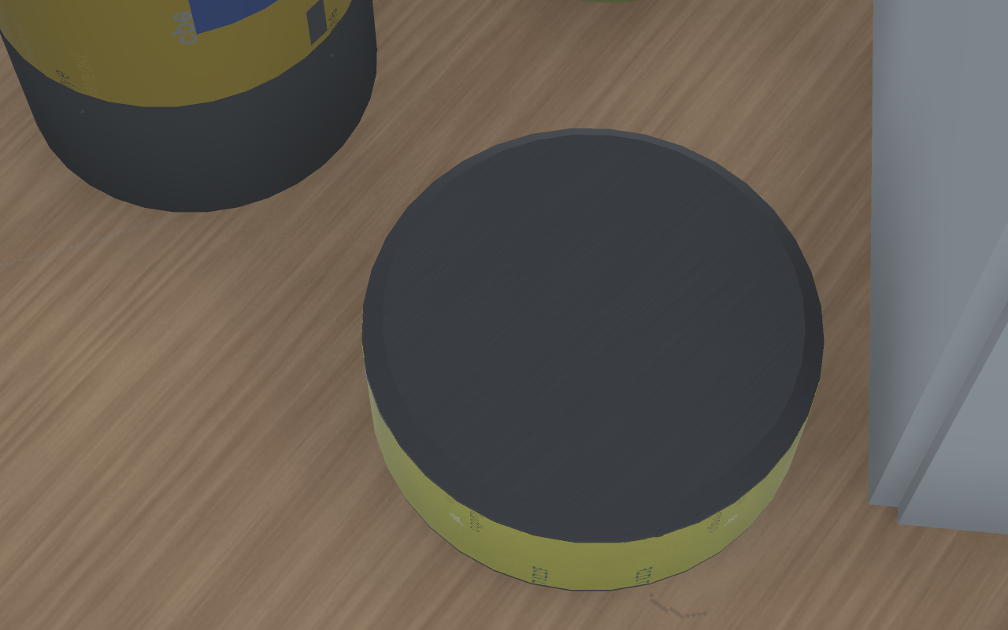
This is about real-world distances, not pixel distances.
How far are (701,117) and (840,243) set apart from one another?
0.136 ft

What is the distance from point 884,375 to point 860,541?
32 millimetres

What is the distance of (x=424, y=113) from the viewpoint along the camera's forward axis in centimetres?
40.0

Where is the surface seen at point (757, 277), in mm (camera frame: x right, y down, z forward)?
(47, -7, 342)

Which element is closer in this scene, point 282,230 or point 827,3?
point 282,230

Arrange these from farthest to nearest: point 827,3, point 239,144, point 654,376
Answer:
point 827,3, point 239,144, point 654,376

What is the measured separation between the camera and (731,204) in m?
0.35

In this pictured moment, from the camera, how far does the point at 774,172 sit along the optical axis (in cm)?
39.4

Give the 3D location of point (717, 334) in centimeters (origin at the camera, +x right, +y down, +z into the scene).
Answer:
(3.9, 0.3, 33.7)

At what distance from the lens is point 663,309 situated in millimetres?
339

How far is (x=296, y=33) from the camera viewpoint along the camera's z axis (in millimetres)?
350

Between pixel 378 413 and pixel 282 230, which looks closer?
pixel 378 413

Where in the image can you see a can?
(590, 357)

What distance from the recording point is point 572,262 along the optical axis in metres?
0.34

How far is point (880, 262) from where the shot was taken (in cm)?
37.1

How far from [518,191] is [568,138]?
1.5cm

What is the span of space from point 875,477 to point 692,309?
0.05m

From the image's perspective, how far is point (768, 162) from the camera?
395 mm
